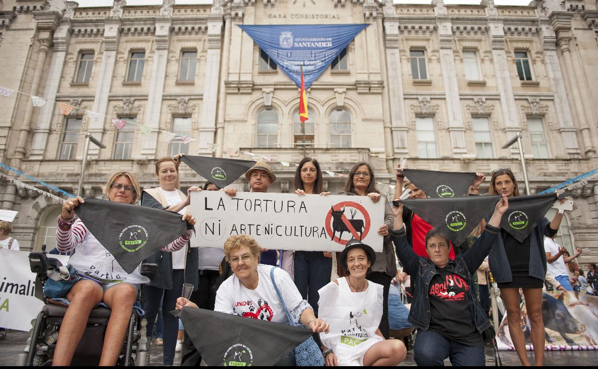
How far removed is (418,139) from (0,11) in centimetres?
2347

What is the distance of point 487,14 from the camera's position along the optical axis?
760 inches

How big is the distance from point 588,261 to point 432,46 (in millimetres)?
12909

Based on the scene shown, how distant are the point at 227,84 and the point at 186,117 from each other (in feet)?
9.49

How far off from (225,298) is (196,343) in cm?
49

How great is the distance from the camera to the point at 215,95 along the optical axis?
17969 mm

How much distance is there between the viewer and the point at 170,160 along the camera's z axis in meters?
4.96

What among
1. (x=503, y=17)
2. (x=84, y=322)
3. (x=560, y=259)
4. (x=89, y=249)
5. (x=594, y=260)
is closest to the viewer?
(x=84, y=322)

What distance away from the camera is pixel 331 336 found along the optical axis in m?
3.35

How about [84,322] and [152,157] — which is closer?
[84,322]

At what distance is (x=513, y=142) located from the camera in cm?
1403

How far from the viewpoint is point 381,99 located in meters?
17.6

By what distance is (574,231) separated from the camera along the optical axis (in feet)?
52.9

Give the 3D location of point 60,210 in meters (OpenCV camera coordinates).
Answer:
(-12.05, 1.29, 17.50)

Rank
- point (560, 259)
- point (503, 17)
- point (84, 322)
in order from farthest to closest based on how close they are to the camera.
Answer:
1. point (503, 17)
2. point (560, 259)
3. point (84, 322)

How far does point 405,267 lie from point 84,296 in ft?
10.8

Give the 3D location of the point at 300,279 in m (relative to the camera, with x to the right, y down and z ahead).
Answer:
(0.02, 1.21, 4.45)

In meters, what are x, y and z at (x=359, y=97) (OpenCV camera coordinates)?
(3.07, -4.41, 17.59)

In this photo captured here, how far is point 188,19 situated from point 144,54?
121 inches

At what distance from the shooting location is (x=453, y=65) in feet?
60.9

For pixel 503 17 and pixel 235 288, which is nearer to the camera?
pixel 235 288

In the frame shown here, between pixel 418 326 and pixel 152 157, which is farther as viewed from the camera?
pixel 152 157

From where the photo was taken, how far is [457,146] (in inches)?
678
